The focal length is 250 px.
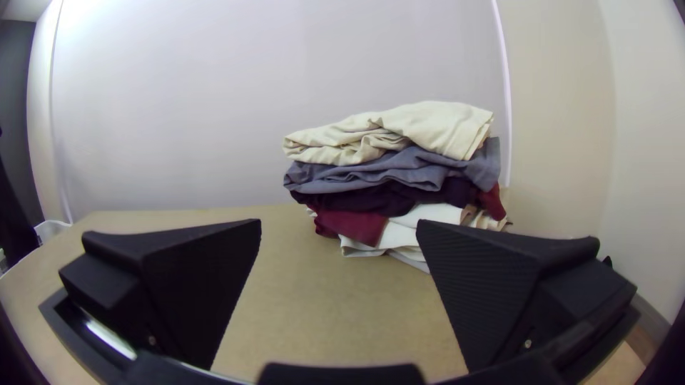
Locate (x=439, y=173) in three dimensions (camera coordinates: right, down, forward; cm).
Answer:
(10.6, 1.1, 25.6)

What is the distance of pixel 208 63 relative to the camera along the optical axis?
54.8cm

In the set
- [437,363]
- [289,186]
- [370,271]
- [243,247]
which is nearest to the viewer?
[243,247]

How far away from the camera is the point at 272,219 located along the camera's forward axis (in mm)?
482

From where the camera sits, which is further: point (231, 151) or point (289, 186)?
point (231, 151)

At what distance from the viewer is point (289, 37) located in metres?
0.551

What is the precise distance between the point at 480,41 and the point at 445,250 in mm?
736

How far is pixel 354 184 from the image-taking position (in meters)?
0.313

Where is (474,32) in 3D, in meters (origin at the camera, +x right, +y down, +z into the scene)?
(0.386, -0.387, 0.571)

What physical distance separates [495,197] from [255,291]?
1.039ft

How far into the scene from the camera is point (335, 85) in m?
0.590

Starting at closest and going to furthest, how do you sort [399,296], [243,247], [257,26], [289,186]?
[243,247], [399,296], [289,186], [257,26]

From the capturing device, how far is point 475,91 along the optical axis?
61.3 cm

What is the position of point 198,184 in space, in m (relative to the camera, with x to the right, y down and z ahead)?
(-0.420, 0.061, 0.625)

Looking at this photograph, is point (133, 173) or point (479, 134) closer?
point (479, 134)

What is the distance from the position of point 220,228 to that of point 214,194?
655 mm

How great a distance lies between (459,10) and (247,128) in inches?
27.15

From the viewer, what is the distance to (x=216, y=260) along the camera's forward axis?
6.6 centimetres

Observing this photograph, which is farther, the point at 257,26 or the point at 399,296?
the point at 257,26

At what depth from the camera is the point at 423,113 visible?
286mm

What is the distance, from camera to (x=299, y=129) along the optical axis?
0.610 meters

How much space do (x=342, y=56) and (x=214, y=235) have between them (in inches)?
23.05

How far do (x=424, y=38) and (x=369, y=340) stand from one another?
0.663 m
